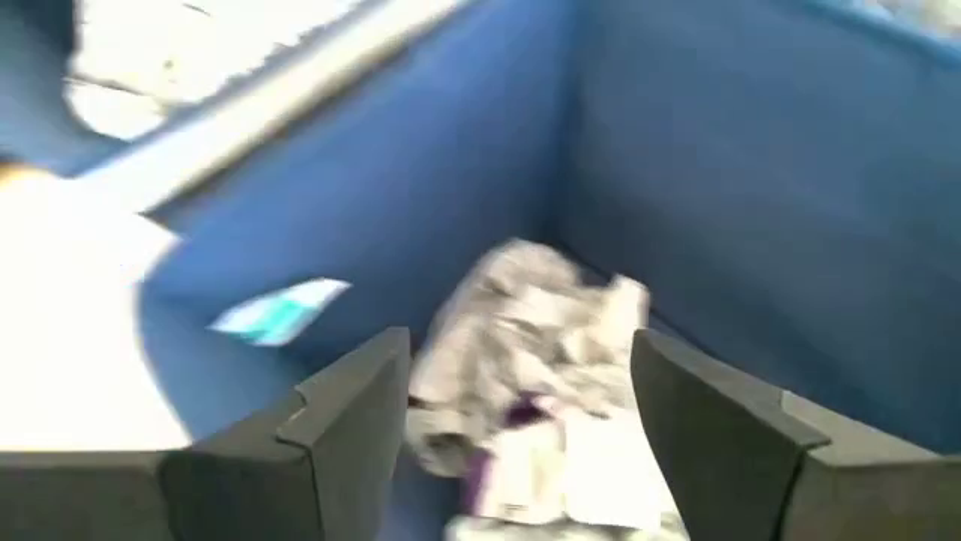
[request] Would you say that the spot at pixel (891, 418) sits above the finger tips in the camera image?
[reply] No
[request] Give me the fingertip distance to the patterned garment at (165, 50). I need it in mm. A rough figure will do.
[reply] 352 mm
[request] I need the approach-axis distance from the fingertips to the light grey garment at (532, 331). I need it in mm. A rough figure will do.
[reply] 209 mm
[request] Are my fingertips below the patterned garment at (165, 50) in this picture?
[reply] Yes
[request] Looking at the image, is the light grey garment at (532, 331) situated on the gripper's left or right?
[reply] Right
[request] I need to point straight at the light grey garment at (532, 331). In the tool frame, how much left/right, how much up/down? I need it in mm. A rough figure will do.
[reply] Right: 25 mm / down: 103 mm
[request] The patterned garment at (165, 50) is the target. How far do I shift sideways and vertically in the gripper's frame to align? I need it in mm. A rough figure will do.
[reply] Left: 224 mm / up: 82 mm
